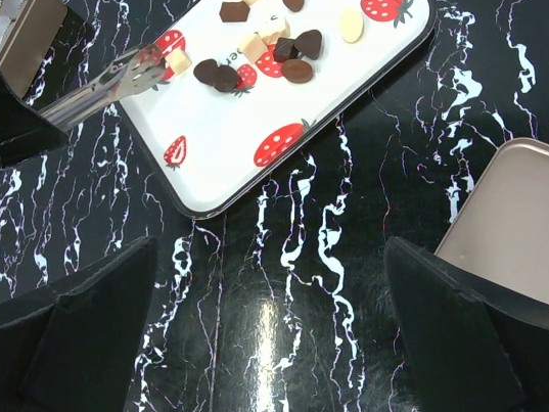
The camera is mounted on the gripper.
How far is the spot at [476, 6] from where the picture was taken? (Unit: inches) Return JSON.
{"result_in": 15.9}

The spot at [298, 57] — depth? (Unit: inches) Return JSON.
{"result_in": 18.1}

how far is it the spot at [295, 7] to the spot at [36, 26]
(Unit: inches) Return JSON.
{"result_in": 16.3}

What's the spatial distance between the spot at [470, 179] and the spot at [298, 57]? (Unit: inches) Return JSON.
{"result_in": 9.1}

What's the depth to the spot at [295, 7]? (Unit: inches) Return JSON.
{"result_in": 18.5}

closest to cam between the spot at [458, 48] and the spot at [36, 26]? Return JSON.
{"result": "spot at [458, 48]"}

